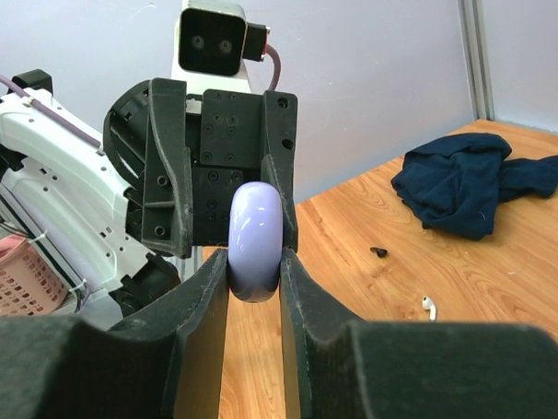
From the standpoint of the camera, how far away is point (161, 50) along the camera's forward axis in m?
0.652

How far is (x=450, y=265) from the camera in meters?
0.489

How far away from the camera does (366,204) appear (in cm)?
70.2

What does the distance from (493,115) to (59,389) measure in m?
0.979

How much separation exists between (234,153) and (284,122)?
36 millimetres

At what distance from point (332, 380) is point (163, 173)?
0.590 ft

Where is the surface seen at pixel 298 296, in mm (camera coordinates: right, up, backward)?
(5, -23, -94)

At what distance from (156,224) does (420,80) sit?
0.768 m

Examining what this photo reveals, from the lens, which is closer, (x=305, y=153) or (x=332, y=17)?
(x=332, y=17)

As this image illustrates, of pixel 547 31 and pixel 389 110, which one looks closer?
pixel 547 31

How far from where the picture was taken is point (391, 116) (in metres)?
0.816

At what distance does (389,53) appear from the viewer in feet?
2.498

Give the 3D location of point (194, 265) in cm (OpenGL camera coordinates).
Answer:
(-17.4, -11.6, -73.5)

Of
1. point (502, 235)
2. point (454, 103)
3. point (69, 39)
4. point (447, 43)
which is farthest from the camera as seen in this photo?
point (454, 103)

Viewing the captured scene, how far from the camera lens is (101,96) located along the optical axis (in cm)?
65.9

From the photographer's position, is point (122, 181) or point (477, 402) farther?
point (122, 181)

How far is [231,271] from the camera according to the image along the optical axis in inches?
5.11

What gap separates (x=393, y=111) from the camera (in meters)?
0.812

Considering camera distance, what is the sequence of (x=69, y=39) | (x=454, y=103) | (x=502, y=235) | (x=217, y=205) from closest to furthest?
1. (x=217, y=205)
2. (x=502, y=235)
3. (x=69, y=39)
4. (x=454, y=103)

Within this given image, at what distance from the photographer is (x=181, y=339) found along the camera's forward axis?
65mm

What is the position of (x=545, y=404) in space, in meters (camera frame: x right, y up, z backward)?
(0.022, -0.016, -0.030)

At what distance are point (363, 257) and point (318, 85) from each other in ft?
1.272

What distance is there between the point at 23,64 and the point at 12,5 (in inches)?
3.48
